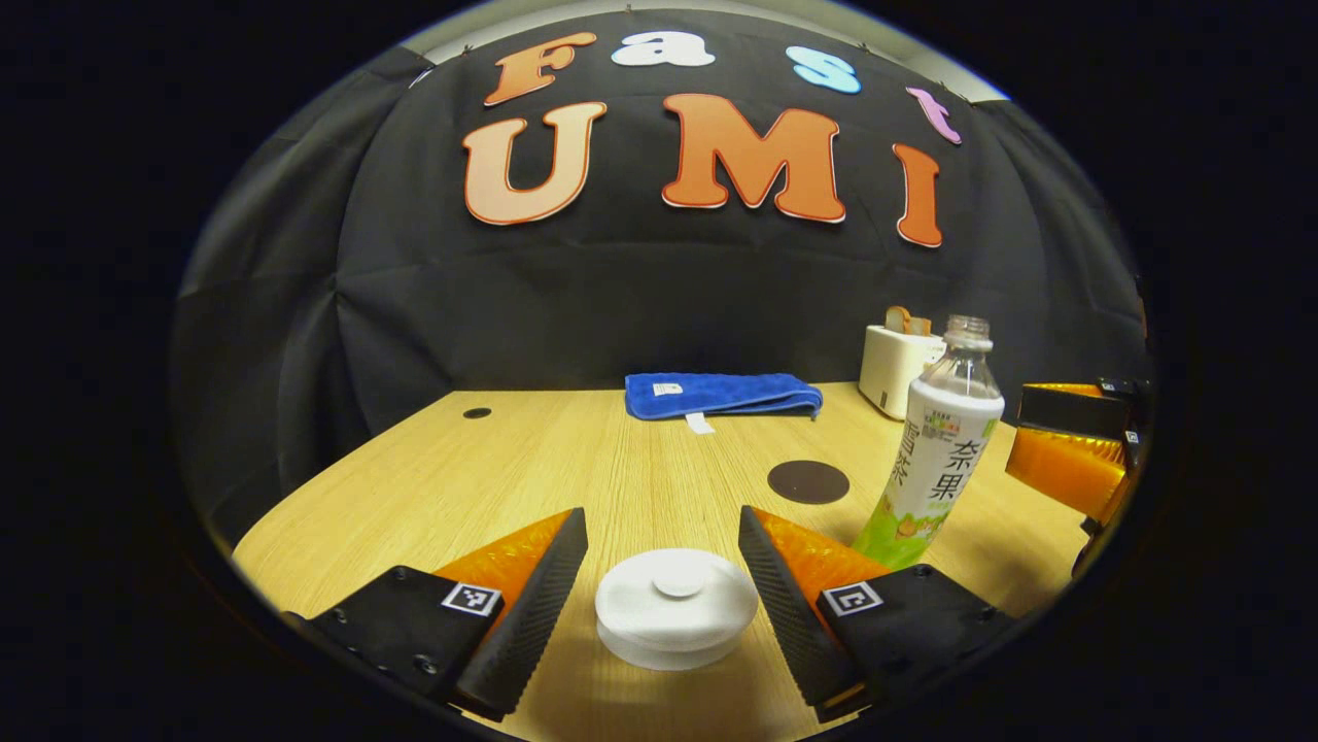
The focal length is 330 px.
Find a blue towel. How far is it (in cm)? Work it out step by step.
Position in the image: (665, 395)
Edges: (625, 396), (821, 396)
Size in pixels = 821 - 625 = 196 px
Physical size: about 36.2 cm
Distance from the camera = focal length * physical size / size in pixels = 330 * 36.2 / 196 = 60.9 cm
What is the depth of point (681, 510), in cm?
30.5
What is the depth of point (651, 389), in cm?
63.8
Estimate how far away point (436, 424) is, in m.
0.49
